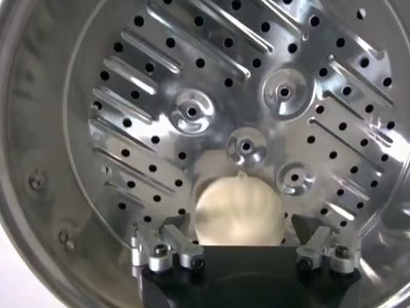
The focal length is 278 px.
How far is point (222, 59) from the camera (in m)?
0.20
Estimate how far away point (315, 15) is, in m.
0.19
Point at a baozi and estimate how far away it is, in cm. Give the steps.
Location: (238, 209)
Opposite edges: (195, 208), (284, 208)
Apparent span = 284 − 195 = 89 px
Physical span ≈ 7.8 cm
Depth = focal length × physical span ÷ apparent span = 278 × 7.8 ÷ 89 = 24.4 cm
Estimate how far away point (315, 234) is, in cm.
17.7
